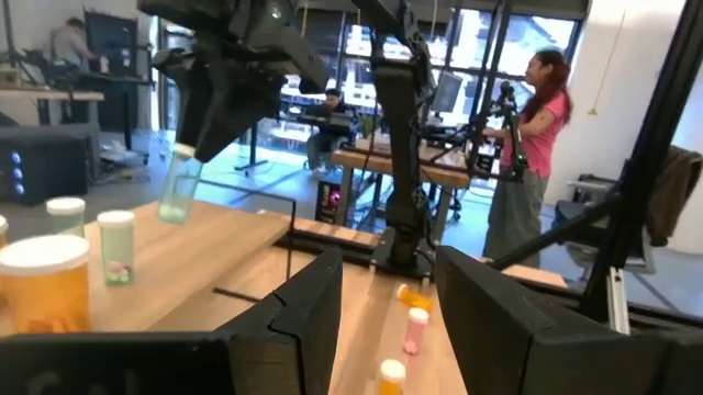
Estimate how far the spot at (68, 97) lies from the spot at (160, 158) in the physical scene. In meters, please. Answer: About 1.278 meters
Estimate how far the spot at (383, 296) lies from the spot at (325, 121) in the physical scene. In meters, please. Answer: About 3.205 meters
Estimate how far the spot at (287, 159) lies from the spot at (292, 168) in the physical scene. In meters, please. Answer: About 0.126 meters
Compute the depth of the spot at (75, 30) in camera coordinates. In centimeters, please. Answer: About 344.3 centimeters
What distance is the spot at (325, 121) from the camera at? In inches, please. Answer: About 144.2 inches
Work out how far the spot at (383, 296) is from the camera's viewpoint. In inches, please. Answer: About 25.0 inches
